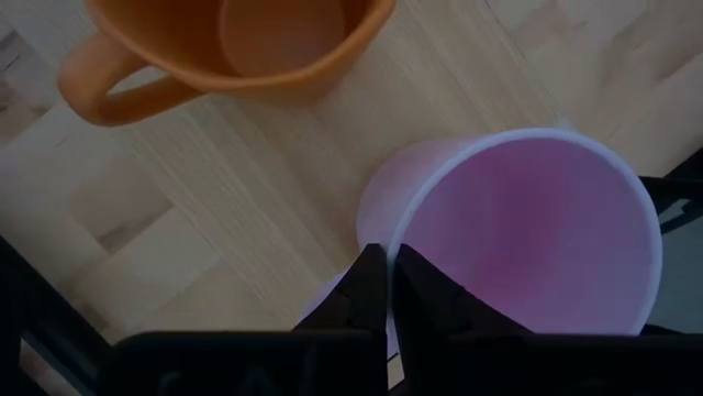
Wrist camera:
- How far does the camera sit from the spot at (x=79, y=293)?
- about 9.3 inches
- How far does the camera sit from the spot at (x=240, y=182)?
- about 7.8 inches
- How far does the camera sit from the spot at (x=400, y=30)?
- about 7.5 inches
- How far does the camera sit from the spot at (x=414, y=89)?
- about 7.7 inches
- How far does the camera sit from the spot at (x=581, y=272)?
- about 5.3 inches
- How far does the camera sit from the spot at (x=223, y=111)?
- about 7.5 inches
